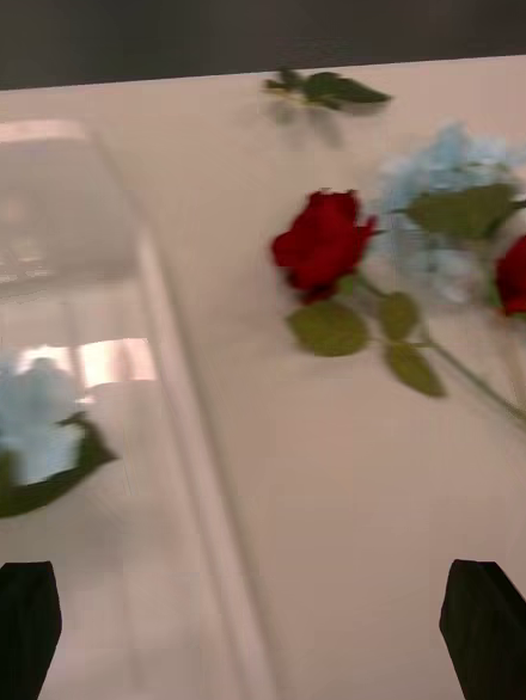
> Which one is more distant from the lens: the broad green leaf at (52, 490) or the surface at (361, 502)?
The surface at (361, 502).
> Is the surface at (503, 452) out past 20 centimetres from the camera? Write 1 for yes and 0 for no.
1
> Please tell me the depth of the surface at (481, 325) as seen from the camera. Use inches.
16.2 inches.
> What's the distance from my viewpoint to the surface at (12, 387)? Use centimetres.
31.0 centimetres.
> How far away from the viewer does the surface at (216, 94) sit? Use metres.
0.460 metres.
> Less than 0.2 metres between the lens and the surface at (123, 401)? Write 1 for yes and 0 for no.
0
